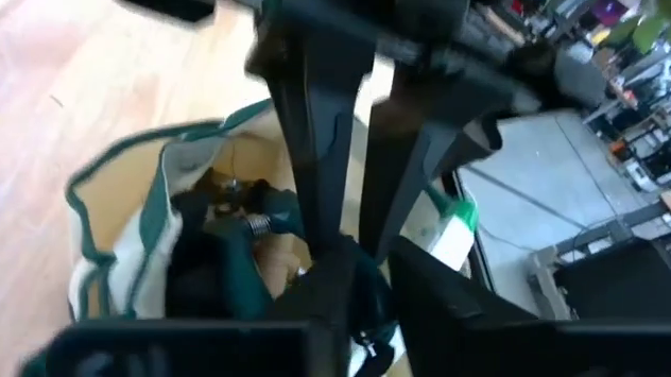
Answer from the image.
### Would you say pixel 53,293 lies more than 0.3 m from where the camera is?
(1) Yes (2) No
(2) No

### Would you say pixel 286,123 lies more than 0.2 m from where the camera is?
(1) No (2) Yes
(1) No

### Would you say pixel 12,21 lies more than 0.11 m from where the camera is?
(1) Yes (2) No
(1) Yes

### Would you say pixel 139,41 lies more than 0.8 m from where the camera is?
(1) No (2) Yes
(1) No

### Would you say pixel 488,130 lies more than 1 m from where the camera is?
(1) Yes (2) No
(2) No

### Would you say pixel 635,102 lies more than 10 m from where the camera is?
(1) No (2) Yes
(1) No

